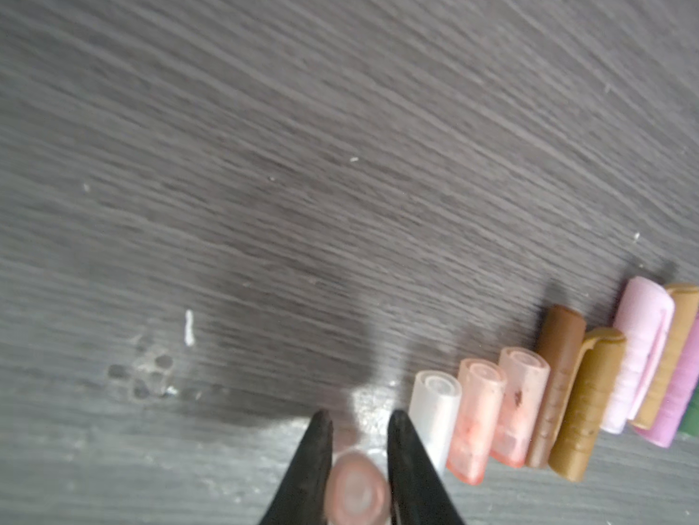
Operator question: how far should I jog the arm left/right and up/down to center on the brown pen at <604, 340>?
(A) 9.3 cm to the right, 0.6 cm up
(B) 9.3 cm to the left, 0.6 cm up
A
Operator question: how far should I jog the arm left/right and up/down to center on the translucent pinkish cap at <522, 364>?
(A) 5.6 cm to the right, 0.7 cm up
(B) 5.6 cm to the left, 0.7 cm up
A
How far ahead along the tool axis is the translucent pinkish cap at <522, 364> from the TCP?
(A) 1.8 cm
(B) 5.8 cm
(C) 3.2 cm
A
